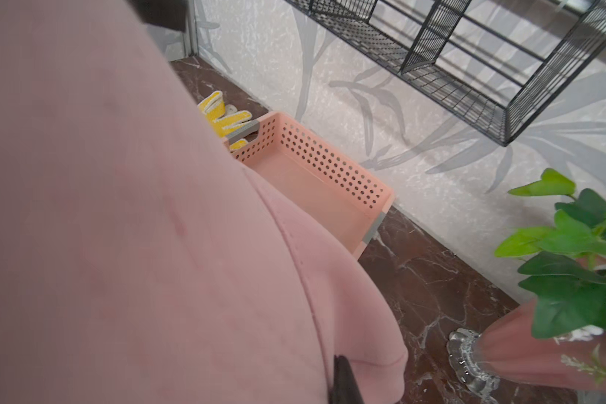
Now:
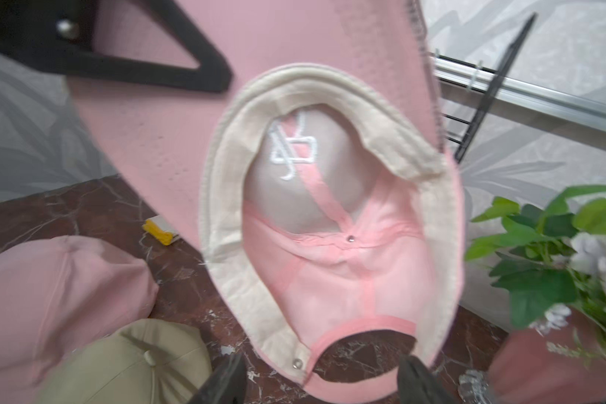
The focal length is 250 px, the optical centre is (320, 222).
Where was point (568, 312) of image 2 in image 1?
[599, 332]
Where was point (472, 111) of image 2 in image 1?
[552, 40]
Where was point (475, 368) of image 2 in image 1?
[468, 328]
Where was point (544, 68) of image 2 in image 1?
out of view
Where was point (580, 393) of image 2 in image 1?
[571, 382]
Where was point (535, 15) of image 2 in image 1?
out of view
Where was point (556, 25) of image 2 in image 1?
out of view
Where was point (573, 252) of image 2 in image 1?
out of view
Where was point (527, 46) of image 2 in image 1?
out of view
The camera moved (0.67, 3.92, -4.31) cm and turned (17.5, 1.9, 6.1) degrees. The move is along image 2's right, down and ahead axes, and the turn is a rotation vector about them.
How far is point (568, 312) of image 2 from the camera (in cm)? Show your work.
Match in image 1: (599, 332)
Lens distortion: small, but non-square pixels can throw off triangulation
Estimated depth ≈ 21.4 cm
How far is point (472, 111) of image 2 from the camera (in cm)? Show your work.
Match in image 1: (552, 40)
Lens distortion: small, but non-square pixels can throw off triangulation
Estimated depth ≈ 44.7 cm
